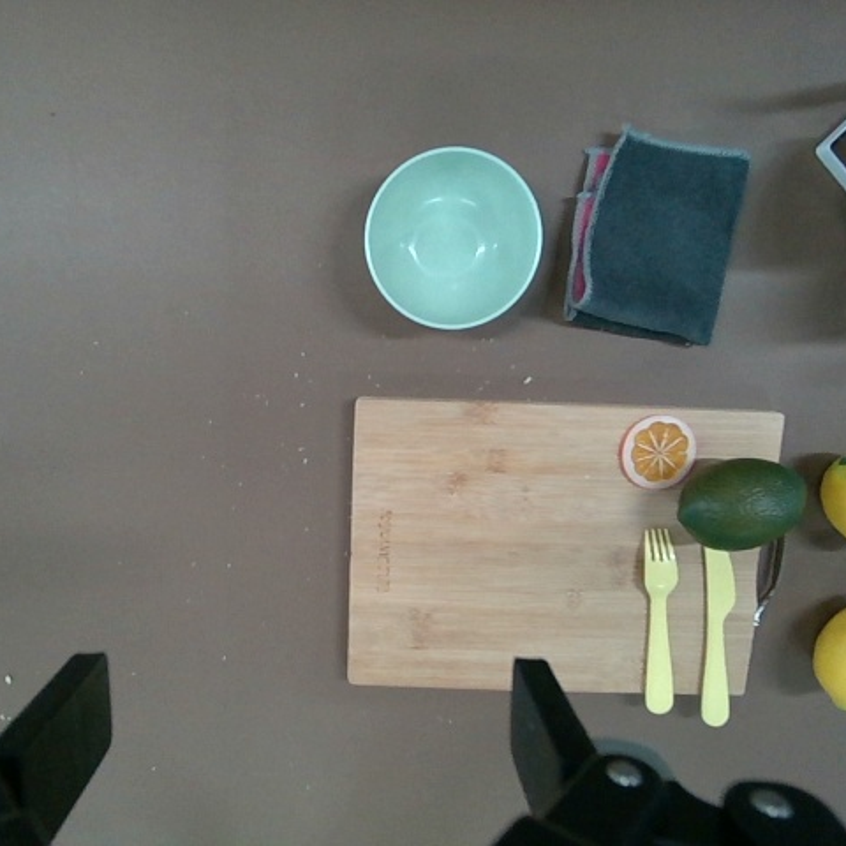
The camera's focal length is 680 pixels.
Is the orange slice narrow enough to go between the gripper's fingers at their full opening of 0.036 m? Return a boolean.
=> False
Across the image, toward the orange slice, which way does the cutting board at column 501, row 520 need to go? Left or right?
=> right
